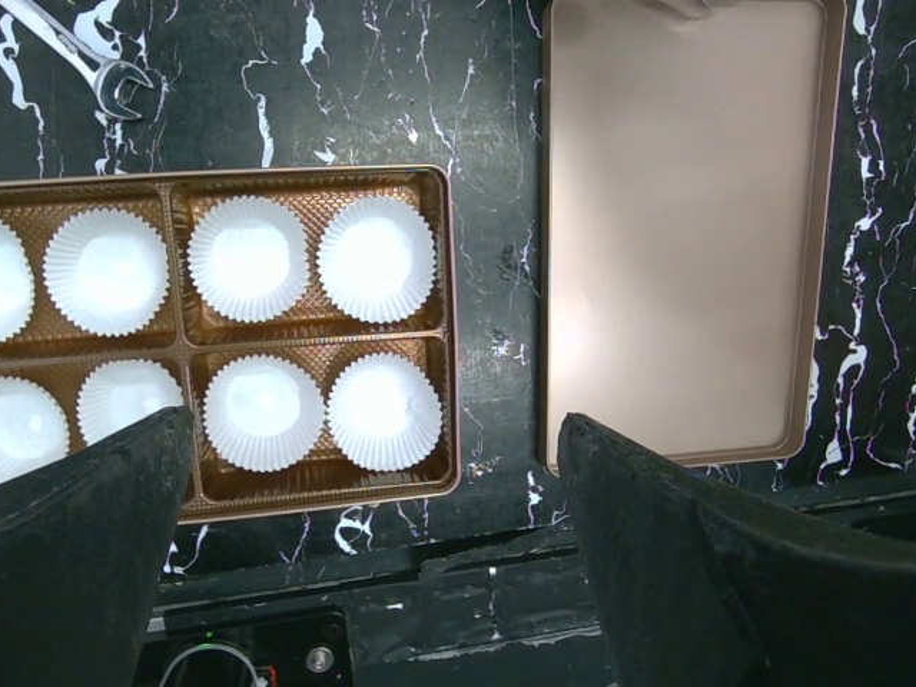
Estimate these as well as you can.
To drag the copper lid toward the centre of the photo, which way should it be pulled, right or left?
Left.

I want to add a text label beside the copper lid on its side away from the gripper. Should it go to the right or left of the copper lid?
Right.

